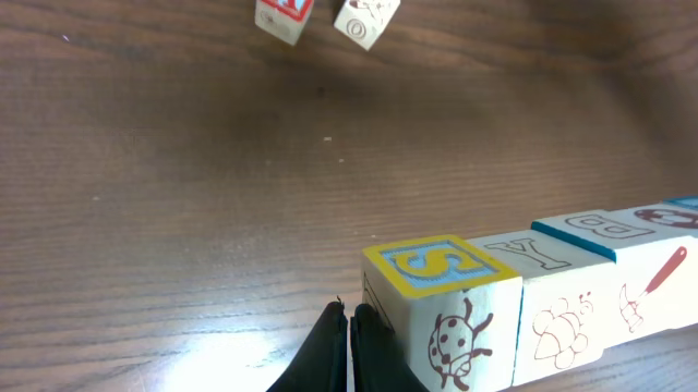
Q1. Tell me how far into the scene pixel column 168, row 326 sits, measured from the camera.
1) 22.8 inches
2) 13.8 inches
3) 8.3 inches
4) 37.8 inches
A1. 3) 8.3 inches

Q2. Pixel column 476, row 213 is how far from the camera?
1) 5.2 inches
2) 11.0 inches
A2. 2) 11.0 inches

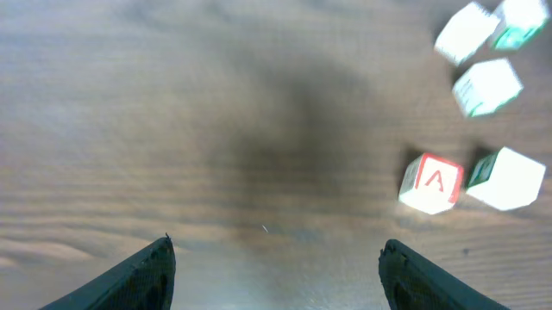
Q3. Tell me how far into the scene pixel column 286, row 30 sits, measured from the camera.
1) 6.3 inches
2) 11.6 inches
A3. 2) 11.6 inches

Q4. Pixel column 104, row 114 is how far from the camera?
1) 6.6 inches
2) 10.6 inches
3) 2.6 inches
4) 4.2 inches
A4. 2) 10.6 inches

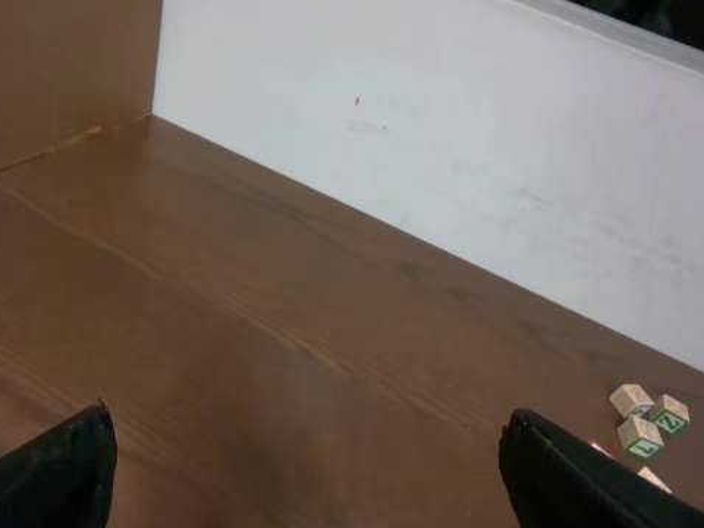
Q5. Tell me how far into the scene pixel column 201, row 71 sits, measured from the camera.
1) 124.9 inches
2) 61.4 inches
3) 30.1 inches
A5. 3) 30.1 inches

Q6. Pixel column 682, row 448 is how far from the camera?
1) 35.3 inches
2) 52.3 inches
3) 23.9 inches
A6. 3) 23.9 inches

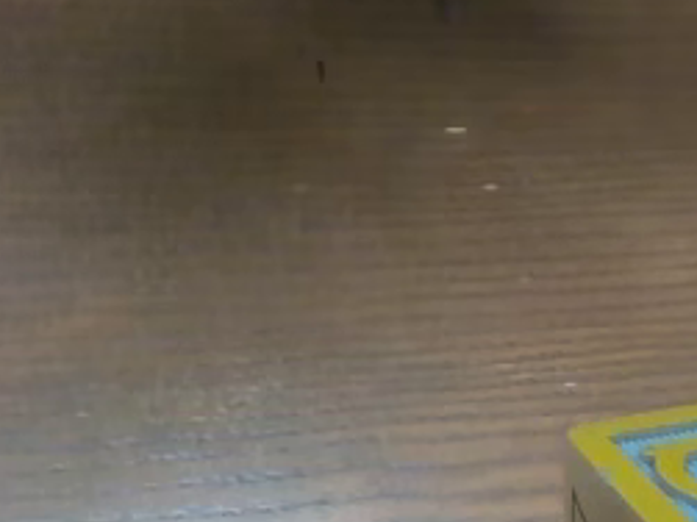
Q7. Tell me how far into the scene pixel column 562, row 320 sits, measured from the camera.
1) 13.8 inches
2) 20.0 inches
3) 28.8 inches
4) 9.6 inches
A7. 4) 9.6 inches

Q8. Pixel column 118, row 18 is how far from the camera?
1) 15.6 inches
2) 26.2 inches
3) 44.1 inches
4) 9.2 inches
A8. 4) 9.2 inches

